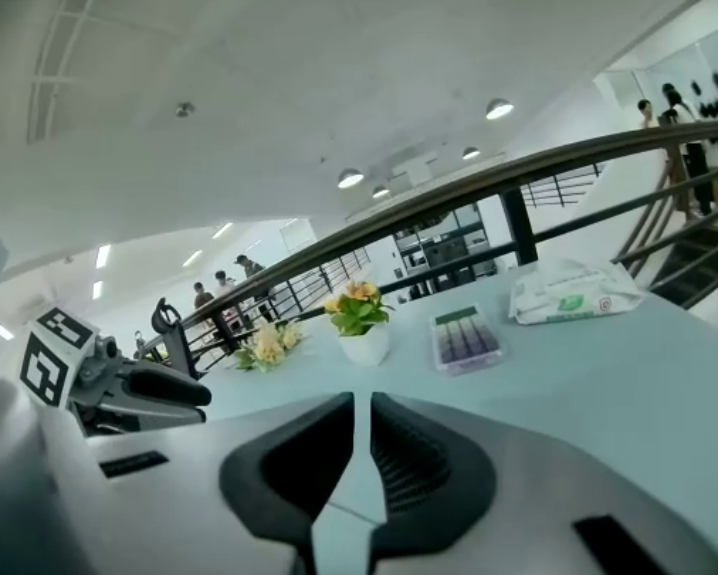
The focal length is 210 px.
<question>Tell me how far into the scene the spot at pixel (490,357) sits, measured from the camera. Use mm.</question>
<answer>231 mm</answer>
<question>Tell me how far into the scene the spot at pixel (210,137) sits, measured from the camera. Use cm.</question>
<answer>213.3 cm</answer>
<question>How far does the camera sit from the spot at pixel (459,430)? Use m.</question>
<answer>0.066 m</answer>
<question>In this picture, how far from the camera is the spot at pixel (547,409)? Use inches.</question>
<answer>5.7 in</answer>
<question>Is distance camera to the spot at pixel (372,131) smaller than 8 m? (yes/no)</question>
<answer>Yes</answer>
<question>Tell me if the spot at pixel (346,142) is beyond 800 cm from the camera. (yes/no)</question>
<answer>No</answer>
